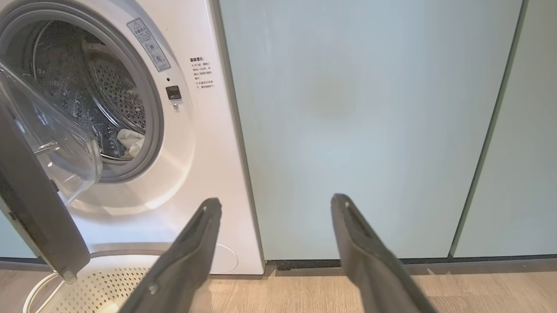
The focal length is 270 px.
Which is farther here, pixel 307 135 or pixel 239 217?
pixel 239 217

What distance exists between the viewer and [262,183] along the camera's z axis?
1.663ft

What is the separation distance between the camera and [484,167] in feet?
1.530

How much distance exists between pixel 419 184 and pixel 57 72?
0.790 m

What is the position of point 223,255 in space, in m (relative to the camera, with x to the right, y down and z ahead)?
(-0.130, 0.232, 0.616)

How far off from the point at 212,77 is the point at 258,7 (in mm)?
118

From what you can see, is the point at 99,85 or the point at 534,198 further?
the point at 99,85

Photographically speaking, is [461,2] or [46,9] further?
[46,9]

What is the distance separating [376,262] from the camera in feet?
0.236

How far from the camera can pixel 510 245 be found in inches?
21.49

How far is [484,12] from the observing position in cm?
35.7

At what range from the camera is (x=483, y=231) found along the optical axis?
1.748ft

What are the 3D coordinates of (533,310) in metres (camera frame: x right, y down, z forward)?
(0.537, 0.323, 0.527)

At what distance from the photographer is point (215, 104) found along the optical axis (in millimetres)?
436

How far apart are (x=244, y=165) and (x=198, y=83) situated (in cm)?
16.2

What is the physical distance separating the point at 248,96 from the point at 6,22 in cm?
40.4

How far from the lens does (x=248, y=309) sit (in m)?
0.590
